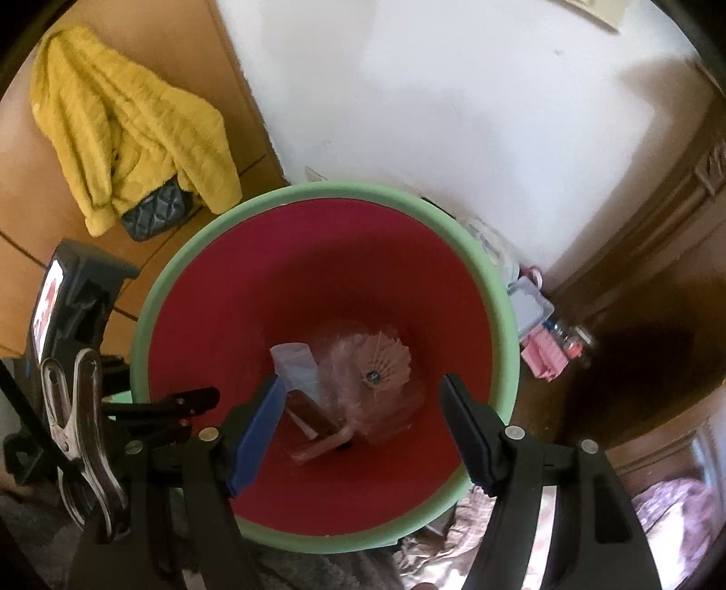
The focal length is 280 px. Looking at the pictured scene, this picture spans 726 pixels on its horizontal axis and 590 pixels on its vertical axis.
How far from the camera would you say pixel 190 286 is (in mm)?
197

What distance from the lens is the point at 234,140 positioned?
2.422 feet

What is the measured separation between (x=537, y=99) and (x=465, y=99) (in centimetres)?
10.1

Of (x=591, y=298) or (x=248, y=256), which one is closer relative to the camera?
(x=248, y=256)

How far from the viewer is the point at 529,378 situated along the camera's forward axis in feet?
1.209

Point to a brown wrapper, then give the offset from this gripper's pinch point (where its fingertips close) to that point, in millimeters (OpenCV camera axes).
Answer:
(313,410), offset (-60, 94, 190)

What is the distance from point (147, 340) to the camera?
0.164m

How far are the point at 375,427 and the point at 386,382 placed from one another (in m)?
0.055

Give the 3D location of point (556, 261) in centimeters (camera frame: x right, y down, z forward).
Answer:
(29.4, -6.4, 34.6)

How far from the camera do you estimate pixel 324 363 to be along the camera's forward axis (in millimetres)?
324

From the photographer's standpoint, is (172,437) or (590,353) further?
(590,353)

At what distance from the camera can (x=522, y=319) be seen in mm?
369

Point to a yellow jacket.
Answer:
(132, 122)

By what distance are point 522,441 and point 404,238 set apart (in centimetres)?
17.2

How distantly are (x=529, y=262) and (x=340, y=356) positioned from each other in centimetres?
33.4

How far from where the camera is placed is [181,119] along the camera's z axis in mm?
445

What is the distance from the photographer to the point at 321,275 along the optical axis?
0.278 metres

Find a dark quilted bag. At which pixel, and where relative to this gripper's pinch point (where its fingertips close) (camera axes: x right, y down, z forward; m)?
[154,211], offset (-0.563, -0.287, 0.444)

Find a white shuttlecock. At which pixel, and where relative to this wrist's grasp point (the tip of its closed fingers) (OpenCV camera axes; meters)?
(386, 363), offset (0.027, 0.032, 0.188)

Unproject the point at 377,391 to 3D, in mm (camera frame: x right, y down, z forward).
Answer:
(18, 103, 315)
